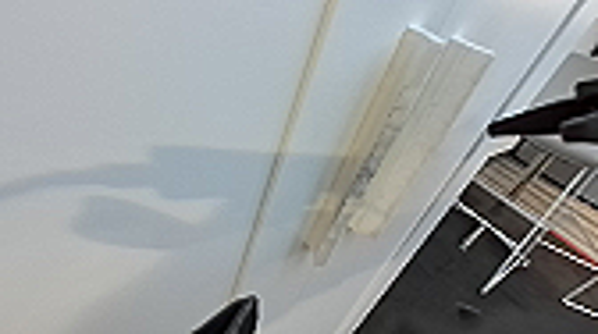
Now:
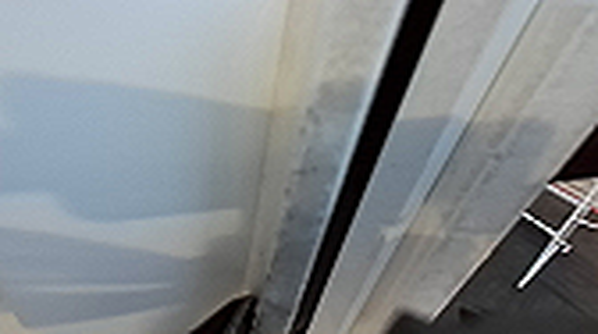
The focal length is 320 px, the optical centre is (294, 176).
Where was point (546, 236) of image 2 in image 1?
[506, 248]
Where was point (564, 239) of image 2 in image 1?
[524, 255]
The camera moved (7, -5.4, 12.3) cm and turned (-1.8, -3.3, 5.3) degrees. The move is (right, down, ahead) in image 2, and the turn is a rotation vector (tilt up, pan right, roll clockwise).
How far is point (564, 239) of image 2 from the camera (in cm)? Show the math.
Same point in image 1: (524, 255)
Lens distortion: small
Corrected for the turn = (524, 255) rotated by (1.8, 3.3, -5.3) degrees = (558, 225)
Parallax in y = 225 - 239 = -14 px
Pixels from centre = 225 - 176 = 49 px
Depth = (focal length × move down - pixels from centre × move ahead) / parallax = (320 × (-5.4) - 49 × 12.3) / (-14) = (-1728 - 602.7) / (-14) = -2330.7 / (-14) = 166.5 cm
